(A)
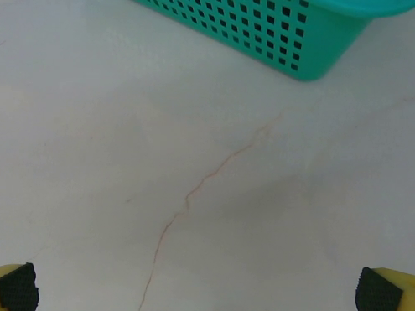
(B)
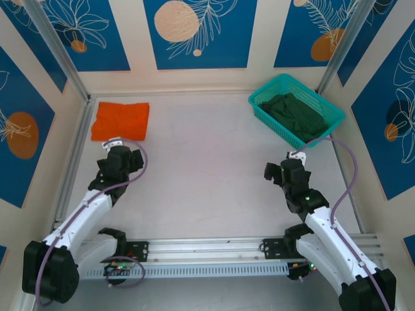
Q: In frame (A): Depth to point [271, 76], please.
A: 27.4 cm
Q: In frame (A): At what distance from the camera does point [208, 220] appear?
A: 22.0 cm
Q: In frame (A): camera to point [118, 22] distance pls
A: 31.3 cm
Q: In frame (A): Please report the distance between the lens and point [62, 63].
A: 29.3 cm
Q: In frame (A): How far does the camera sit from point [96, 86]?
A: 27.9 cm
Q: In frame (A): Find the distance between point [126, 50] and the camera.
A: 29.6 cm
